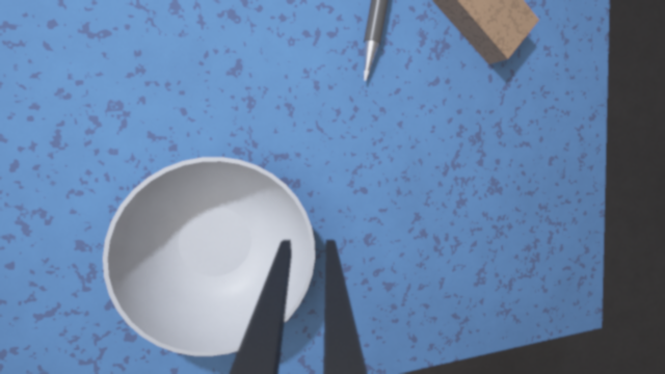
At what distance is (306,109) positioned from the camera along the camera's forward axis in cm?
38.4

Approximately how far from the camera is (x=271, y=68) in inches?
14.62

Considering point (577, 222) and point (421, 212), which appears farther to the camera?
point (577, 222)

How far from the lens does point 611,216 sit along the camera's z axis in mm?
1494

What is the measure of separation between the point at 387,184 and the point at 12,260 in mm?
323

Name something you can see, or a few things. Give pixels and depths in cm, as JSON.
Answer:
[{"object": "marker", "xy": [374, 31], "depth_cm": 37.6}, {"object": "bowl", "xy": [203, 252], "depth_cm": 37.0}, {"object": "box", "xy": [490, 24], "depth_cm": 38.8}]

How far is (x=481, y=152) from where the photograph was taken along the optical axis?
43.7 cm

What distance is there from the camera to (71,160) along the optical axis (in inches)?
13.31

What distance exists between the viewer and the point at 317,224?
399 millimetres

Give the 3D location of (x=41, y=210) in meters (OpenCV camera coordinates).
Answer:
(-0.232, 0.019, 0.336)

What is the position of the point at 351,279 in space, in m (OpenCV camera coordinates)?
(0.019, 0.091, 0.415)

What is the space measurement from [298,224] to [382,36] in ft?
0.63

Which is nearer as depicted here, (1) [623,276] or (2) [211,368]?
(2) [211,368]

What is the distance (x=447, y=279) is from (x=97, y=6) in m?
0.40

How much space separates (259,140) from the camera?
376 mm

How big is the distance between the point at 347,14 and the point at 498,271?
0.31 metres

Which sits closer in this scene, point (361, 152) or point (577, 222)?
point (361, 152)

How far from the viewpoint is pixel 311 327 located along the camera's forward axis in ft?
1.34
